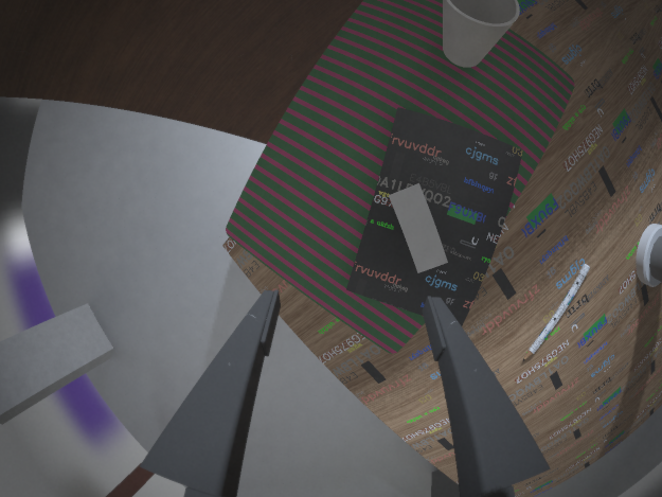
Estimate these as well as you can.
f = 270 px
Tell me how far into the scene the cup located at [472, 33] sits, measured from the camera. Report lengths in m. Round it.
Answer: About 0.15 m from the camera.
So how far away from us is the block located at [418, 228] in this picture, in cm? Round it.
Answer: The camera is 24 cm from the block located at [418, 228].
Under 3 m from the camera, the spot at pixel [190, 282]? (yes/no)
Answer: yes
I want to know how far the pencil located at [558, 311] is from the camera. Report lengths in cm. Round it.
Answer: The pencil located at [558, 311] sits about 24 cm away.
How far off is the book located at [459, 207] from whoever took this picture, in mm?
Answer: I'd say 247 mm.
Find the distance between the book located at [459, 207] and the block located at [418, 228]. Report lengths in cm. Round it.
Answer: About 5 cm apart.
